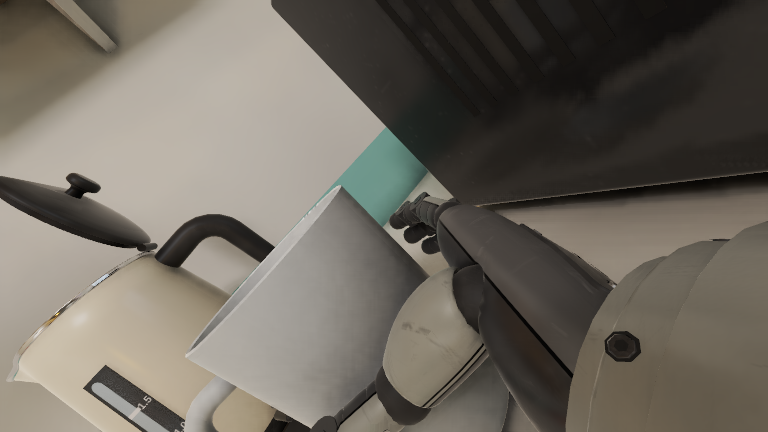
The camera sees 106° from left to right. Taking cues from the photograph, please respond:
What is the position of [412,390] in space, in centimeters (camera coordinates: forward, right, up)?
(7.9, 0.8, -4.7)

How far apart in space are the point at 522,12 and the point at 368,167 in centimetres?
41.9

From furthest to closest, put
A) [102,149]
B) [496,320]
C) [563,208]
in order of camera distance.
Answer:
[102,149], [563,208], [496,320]

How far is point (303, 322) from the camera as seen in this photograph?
10.1 centimetres

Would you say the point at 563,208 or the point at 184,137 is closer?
the point at 563,208

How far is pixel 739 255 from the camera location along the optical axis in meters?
0.03

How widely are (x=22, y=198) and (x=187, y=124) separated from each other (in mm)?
264

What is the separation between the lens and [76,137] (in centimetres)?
39.5

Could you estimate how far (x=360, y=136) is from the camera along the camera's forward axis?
0.54 metres

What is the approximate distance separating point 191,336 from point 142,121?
350 millimetres

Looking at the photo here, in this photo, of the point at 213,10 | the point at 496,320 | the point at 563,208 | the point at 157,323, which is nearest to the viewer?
the point at 496,320

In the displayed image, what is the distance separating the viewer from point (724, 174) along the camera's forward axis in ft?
0.42

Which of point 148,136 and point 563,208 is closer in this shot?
point 563,208

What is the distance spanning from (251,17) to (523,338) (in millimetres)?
601

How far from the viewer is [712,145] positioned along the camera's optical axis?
0.399 ft

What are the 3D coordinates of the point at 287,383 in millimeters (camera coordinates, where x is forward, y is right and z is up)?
(106, -35, -61)

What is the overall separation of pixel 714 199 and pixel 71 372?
0.41 meters

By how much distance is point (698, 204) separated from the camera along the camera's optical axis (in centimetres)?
14.3

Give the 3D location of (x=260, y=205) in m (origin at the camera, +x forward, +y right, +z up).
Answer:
(0.471, -0.200, 0.017)

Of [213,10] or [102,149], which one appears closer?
[102,149]

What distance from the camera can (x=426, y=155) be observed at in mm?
272

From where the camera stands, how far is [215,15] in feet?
1.51

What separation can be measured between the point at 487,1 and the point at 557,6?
0.100 ft
